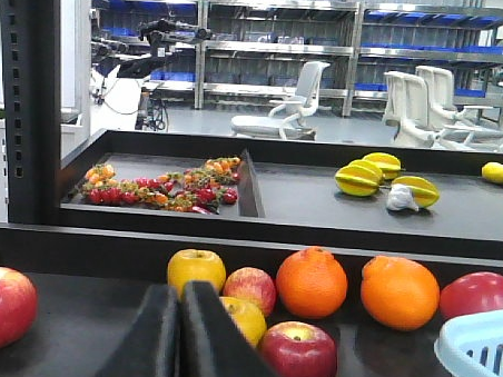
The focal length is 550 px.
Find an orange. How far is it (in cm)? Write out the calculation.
Pixel: (312, 283)
Opposite edges: (295, 252), (327, 315)
Apparent size = sqrt((327 - 295)^2 + (315 - 252)^2) = 71 px
Physical size: about 8.9 cm
Distance from the camera = focal length * physical size / apparent size = 550 * 8.9 / 71 = 68.9 cm
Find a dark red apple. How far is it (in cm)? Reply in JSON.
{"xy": [475, 291], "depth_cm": 67.3}
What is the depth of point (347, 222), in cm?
112.6
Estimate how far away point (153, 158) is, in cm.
156.4
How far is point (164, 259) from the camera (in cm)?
81.5
